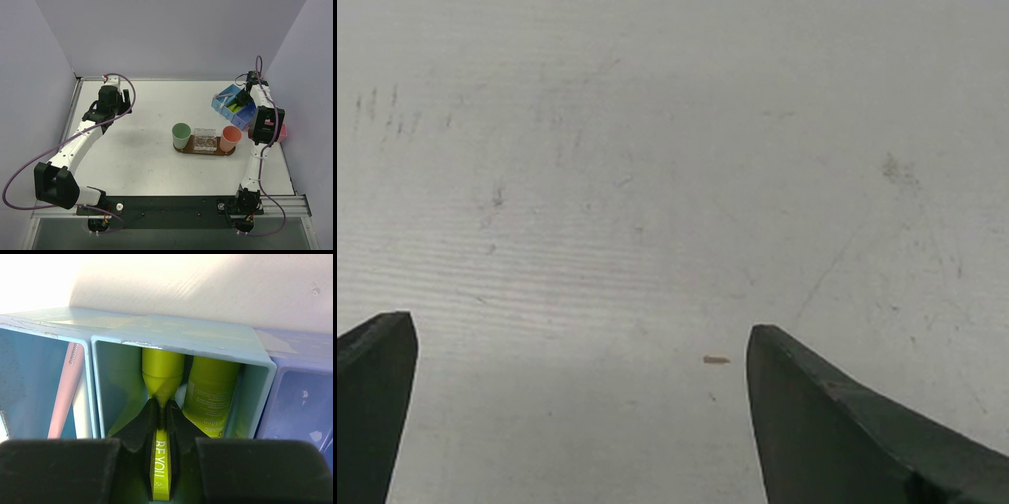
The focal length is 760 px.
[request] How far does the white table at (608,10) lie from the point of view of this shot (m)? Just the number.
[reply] 0.366
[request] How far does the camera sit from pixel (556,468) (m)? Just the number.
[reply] 0.337
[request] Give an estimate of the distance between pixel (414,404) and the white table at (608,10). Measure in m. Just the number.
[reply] 0.206
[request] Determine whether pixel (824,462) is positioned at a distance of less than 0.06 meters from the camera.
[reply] Nope
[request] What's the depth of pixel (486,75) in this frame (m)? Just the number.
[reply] 0.352
